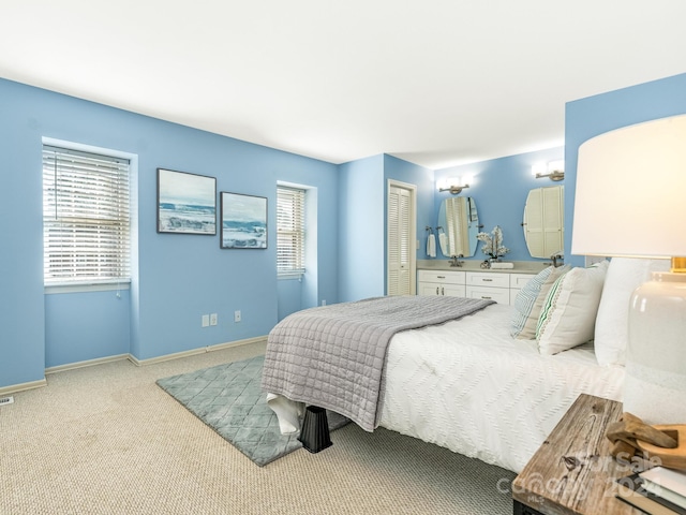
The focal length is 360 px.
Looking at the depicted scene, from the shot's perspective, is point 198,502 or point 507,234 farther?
point 507,234

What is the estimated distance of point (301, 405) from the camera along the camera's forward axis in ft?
7.64

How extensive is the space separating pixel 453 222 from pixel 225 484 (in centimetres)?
465

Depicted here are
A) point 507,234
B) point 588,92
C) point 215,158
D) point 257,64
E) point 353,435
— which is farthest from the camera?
point 507,234

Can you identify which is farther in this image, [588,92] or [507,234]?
[507,234]

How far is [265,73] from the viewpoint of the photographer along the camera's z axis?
270cm

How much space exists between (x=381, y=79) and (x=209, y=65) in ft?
4.14

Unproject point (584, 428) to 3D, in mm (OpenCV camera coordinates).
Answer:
(639, 452, 959)

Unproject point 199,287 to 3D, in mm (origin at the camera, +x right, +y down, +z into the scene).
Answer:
(-1560, 321, 3953)

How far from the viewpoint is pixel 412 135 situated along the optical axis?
13.5 feet

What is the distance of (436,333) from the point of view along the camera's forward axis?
6.05ft

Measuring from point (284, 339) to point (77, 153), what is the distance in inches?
112

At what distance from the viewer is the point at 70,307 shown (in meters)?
3.37

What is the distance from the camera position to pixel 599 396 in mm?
1264

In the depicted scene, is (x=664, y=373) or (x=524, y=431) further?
(x=524, y=431)

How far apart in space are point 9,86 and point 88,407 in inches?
99.2

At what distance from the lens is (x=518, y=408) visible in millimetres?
1396

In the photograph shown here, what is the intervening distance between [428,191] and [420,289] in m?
1.54

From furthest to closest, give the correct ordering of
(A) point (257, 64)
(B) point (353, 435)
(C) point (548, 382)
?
1. (A) point (257, 64)
2. (B) point (353, 435)
3. (C) point (548, 382)

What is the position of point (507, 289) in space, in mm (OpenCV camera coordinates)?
(2021, 388, 4453)

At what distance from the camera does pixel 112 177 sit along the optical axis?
359cm

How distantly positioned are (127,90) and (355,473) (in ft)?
10.7

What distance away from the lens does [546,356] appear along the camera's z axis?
1457mm
